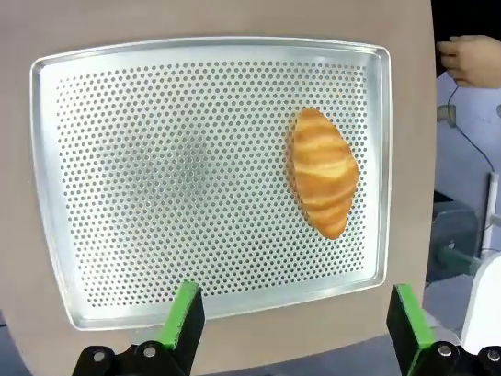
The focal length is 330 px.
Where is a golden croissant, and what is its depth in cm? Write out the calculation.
Pixel: (324, 172)
Opposite edges: (296, 116), (346, 223)
Apparent span = sqrt((346 - 296)**2 + (223 - 116)**2) = 118 px
Actual span ~ 12.8 cm
Depth = focal length * actual span / apparent span = 330 * 12.8 / 118 = 35.8 cm
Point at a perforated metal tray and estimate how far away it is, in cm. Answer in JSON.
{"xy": [185, 154], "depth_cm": 32.9}
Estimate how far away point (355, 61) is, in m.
0.363
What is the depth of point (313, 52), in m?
0.346
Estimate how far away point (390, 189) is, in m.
0.399
